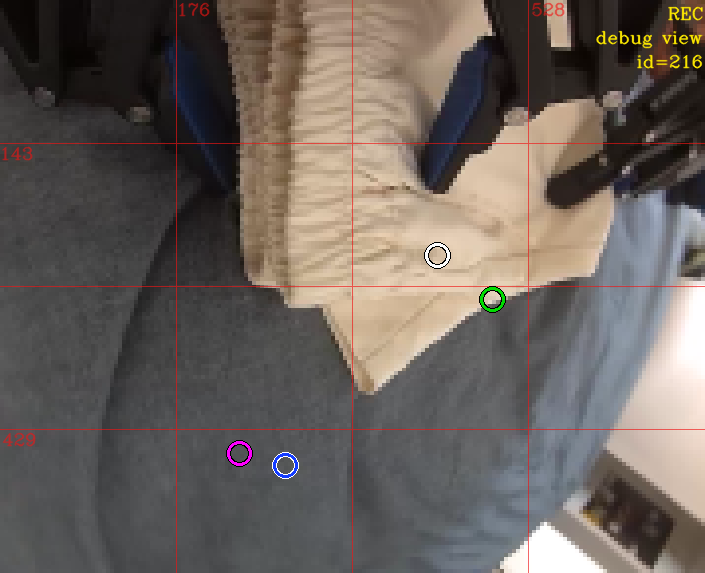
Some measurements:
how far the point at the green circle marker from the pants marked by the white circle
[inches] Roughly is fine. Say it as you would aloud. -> Two inches
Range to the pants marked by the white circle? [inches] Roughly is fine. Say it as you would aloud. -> Four inches
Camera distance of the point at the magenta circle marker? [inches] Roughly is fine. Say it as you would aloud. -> Five inches
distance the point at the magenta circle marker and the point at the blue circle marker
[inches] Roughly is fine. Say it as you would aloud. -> One inch
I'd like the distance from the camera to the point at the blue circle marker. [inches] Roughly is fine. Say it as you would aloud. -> Five inches
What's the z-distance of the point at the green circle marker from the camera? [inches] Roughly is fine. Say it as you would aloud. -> Six inches
